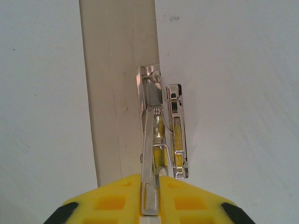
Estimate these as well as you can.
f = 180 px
Prompt: From fingertips to the crease strip at <107, 70>, what's the distance? Round it.
Response: The distance from the fingertips to the crease strip at <107, 70> is 9 cm.

Prompt: Tell me how far the end effector's fingertips are from the metal clip at <158, 126>. Round it.
Response: Measured from the fingertips, the metal clip at <158, 126> is 5 cm away.

